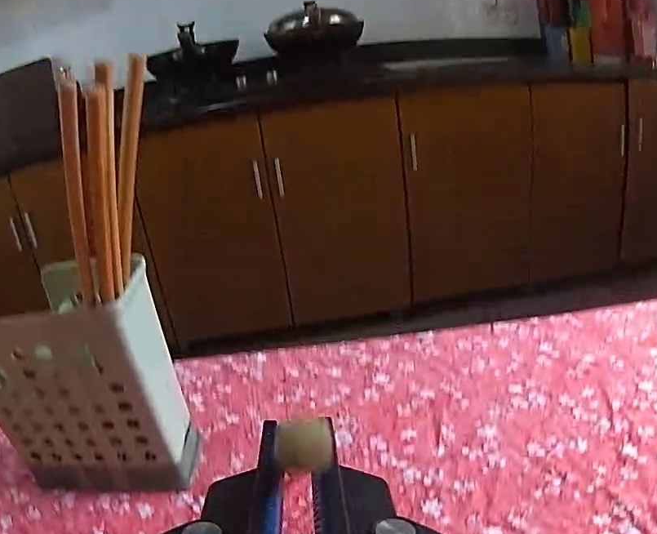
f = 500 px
Input: Does the red floral tablecloth @ (584, 433) sit beyond the 15 cm mark from the camera?
Output: Yes.
Input: Does point (323, 121) sit beyond the 94 cm mark from the camera?
Output: Yes.
Input: Does point (219, 89) sit beyond the 80 cm mark from the camera?
Output: Yes.
